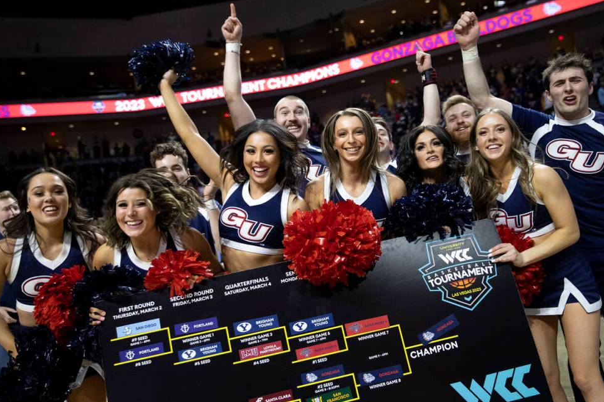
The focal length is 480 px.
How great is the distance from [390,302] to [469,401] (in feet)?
1.63

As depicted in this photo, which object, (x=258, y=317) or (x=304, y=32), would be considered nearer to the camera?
(x=258, y=317)

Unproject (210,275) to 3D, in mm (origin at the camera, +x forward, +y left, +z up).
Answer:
(2104, 395, -326)

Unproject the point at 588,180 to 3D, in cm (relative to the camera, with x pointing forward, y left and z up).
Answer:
(271, -160, 11)

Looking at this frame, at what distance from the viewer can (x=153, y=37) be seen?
22.5 metres

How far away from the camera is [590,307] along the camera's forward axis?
7.36 feet

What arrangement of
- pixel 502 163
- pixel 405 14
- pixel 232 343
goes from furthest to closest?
pixel 405 14, pixel 502 163, pixel 232 343

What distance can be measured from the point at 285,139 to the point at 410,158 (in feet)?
2.23

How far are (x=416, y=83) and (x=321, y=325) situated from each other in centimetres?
1907

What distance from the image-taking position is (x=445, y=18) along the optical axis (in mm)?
19835

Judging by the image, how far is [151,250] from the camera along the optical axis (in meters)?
2.48

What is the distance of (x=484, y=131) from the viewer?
244cm

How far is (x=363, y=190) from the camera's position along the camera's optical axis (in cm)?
246

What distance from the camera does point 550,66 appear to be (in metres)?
2.95

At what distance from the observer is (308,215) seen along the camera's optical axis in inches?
81.2

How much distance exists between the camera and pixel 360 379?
2022mm

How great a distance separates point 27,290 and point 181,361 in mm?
1156

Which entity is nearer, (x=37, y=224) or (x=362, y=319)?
(x=362, y=319)

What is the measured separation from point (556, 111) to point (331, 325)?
1927mm

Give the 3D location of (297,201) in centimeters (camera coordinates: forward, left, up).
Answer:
(248, 2, 0)

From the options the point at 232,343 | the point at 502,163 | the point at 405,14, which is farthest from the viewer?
the point at 405,14

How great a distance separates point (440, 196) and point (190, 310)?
1.20m

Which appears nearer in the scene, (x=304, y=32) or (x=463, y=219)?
(x=463, y=219)
